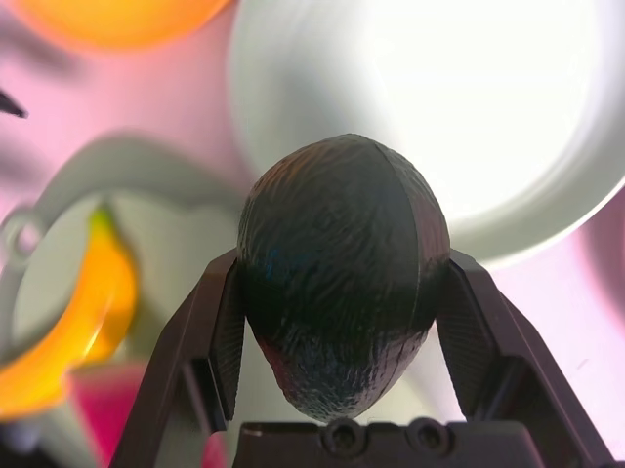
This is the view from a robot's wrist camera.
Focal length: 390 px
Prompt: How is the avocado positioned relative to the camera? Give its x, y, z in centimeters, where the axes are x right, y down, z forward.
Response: 0.9, 0.2, 9.5

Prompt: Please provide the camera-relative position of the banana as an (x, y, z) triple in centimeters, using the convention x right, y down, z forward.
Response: -12.5, 5.5, 22.2

